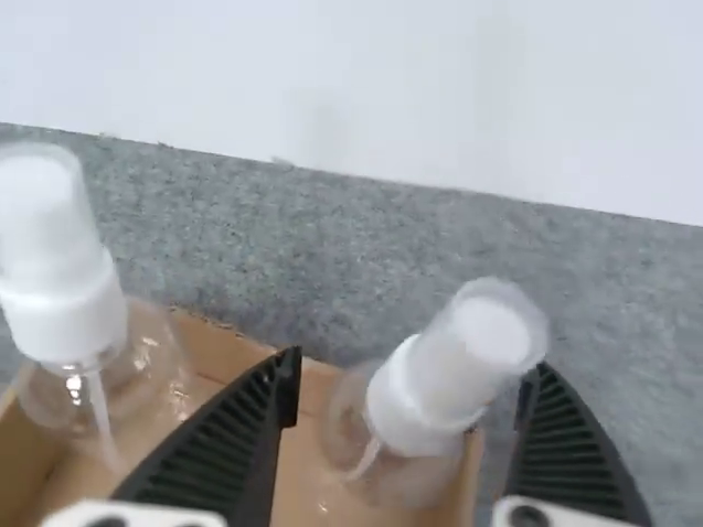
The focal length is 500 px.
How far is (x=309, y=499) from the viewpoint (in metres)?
0.268

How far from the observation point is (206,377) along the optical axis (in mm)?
273

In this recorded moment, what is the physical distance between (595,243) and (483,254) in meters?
0.088

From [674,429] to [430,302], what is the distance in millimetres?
163

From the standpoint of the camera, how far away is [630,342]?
0.329 metres

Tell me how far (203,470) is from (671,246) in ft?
1.306

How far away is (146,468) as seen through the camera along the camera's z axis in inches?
3.30

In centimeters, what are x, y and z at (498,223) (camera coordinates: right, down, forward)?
(11.2, -3.1, 37.8)

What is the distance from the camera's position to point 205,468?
0.086 meters

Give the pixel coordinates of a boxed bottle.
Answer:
[457, 364]

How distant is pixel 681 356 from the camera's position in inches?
12.76

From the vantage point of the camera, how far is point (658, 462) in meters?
0.286

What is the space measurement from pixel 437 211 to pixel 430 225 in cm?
1.6

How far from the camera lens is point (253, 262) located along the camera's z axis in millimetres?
341

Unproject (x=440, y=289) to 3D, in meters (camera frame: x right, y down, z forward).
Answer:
(0.061, 0.018, 0.340)
